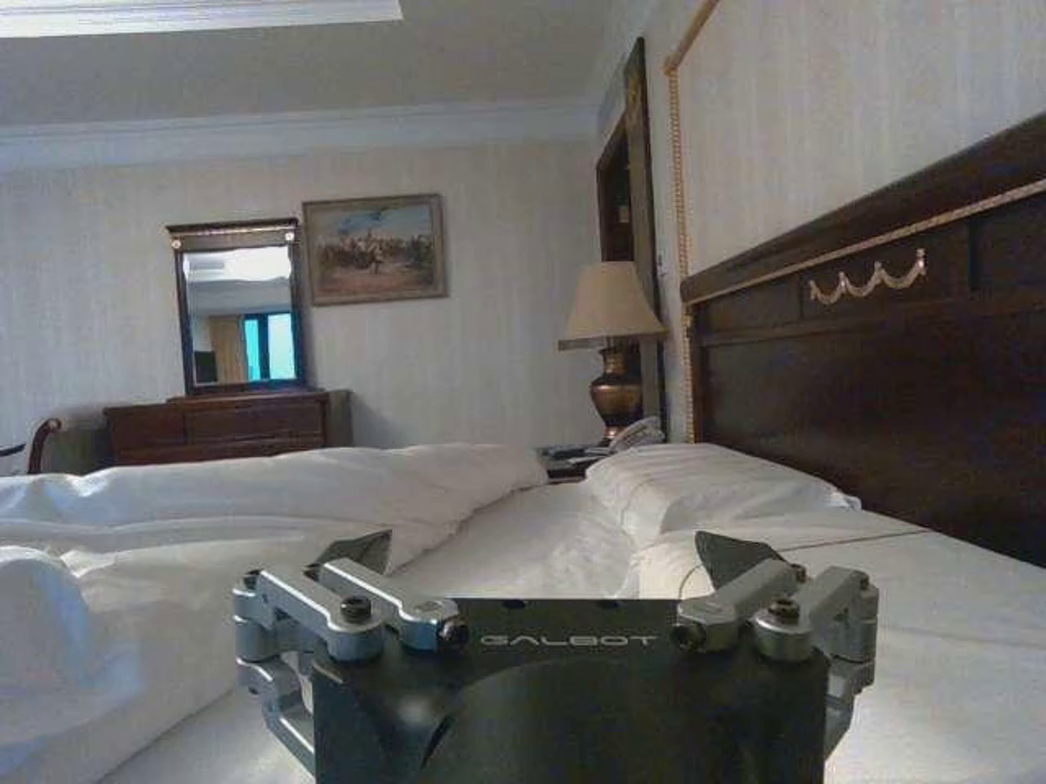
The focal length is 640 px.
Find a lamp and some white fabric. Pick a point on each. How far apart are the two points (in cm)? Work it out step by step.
Lamp: at (612, 317), depth ≈ 237.3 cm
White fabric: at (659, 489), depth ≈ 130.0 cm
Difference across the image ≈ 48.4 cm
Depth difference = 237.3 − 130.0 = 107.3 cm
Distance = √(difference across the image² + depth difference²) = √(48.4² + 107.3²) = 117.7 cm
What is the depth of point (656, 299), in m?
2.671
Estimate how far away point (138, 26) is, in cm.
269.0
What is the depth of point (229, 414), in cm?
326.8
